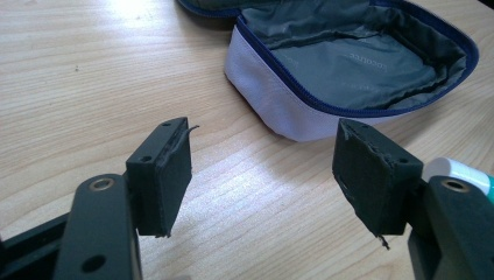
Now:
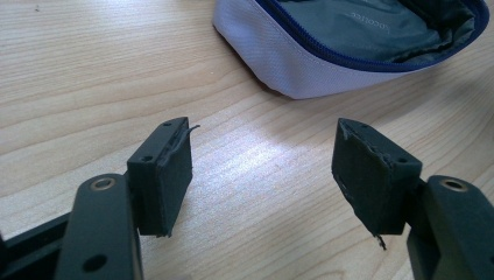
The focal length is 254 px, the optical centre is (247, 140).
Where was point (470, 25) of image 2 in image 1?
[462, 63]
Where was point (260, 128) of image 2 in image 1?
[267, 170]
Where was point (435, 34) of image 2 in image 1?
[430, 70]
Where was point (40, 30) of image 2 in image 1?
[79, 88]
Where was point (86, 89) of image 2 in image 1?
[117, 139]
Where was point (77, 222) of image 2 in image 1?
on the gripper
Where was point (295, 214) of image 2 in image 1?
[300, 250]
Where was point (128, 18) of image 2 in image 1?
[151, 71]
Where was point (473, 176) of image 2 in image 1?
hidden
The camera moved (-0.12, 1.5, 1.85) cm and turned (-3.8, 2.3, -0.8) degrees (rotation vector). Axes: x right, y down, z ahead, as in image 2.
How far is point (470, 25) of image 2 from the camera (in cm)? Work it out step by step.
Match in image 1: (462, 63)
Lens distortion: small
With the camera's turn undone = (462, 63) rotated by (3.8, -2.3, 0.8) degrees = (451, 50)
Parallax in y = 50 - 25 = 25 px
Pixels from centre = 50 - 140 = -90 px
Depth = (focal length × move down - pixels from centre × move ahead) / parallax = (254 × 1.5 - (-90) × 1.85) / 25 = (381 - (-166.5)) / 25 = 547.5 / 25 = 21.9 cm
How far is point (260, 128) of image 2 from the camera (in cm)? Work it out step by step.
Match in image 1: (267, 170)
Lens distortion: small
With the camera's turn undone = (267, 170) rotated by (3.8, -2.3, 0.8) degrees = (256, 153)
Parallax in y = 153 - 128 = 25 px
Pixels from centre = 153 - 140 = 13 px
Depth = (focal length × move down - pixels from centre × move ahead) / parallax = (254 × 1.5 - 13 × 1.85) / 25 = (381 - 24.05) / 25 = 356.95 / 25 = 14.3 cm
